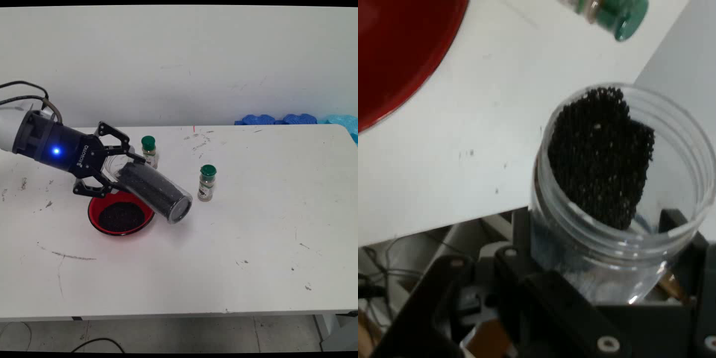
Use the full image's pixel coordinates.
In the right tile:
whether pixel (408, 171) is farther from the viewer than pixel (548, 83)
Nope
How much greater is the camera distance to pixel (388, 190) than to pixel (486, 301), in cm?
26.4 centimeters
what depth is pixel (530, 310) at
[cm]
11.6 centimeters
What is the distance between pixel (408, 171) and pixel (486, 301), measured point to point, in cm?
29.5 centimeters
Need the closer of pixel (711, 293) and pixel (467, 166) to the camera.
Pixel (711, 293)
